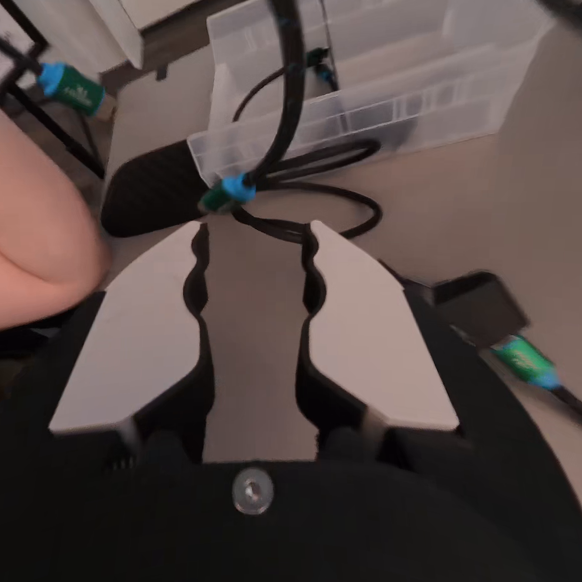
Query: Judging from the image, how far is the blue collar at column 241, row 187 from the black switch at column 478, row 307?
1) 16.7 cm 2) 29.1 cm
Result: 1
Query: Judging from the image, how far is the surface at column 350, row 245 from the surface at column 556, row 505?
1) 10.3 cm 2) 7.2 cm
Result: 2
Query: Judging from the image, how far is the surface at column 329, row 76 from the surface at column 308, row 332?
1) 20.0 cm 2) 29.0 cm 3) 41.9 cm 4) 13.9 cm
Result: 3
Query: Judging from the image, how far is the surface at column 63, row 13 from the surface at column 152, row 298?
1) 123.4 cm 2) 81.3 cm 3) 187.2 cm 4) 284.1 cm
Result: 4
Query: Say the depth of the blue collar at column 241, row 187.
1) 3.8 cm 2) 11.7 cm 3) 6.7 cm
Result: 2
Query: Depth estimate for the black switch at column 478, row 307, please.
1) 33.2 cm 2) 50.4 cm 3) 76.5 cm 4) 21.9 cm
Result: 4
